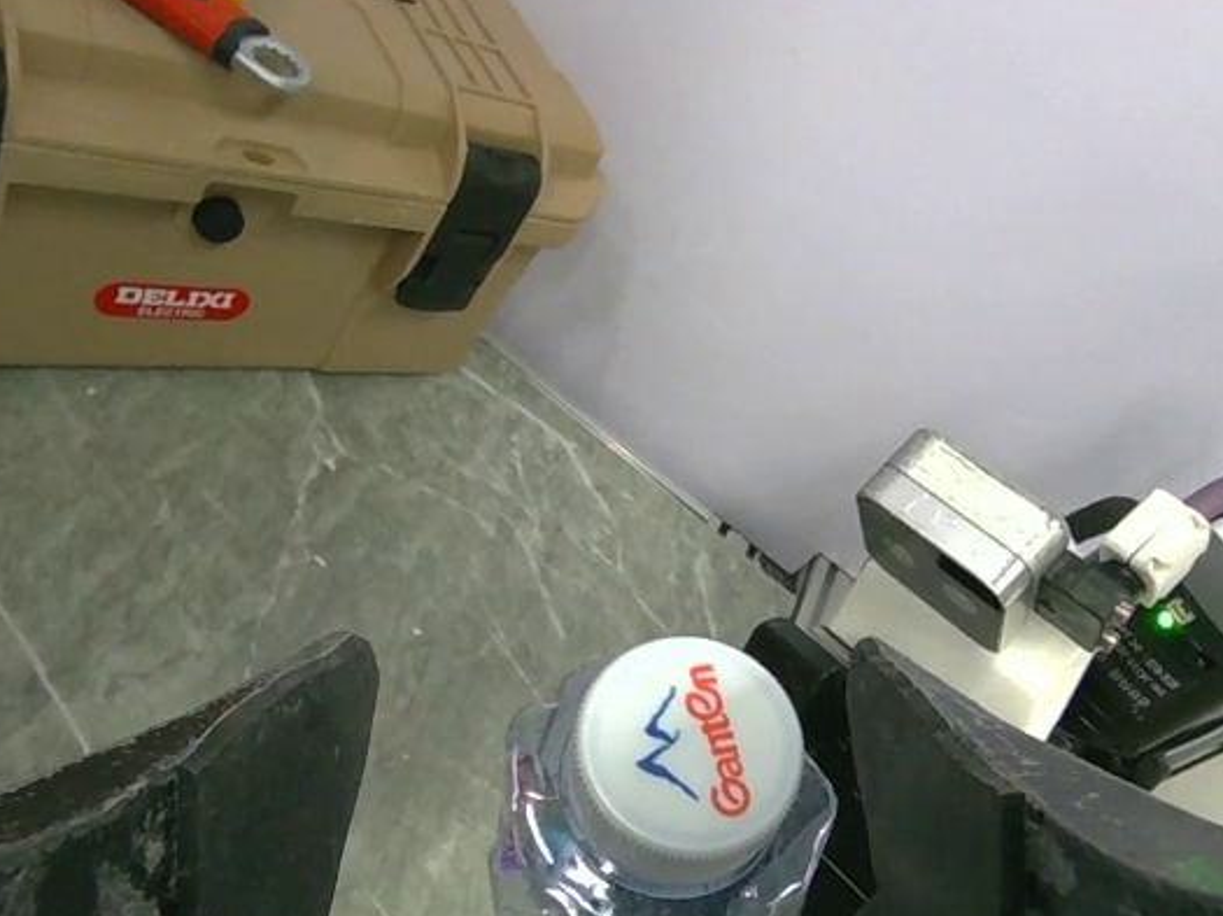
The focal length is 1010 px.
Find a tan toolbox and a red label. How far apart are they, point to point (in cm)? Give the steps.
Tan toolbox: pixel (66, 199), depth ≈ 43.9 cm
Red label: pixel (126, 299), depth ≈ 51.2 cm
Offset across the image ≈ 2.9 cm
Depth offset = 51.2 - 43.9 = 7.3 cm
Total distance = √(offset across the image² + depth offset²) = √(2.9² + 7.3²) = 7.9 cm
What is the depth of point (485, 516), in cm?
66.2
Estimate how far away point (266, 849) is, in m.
0.11
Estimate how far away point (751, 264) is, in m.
0.72
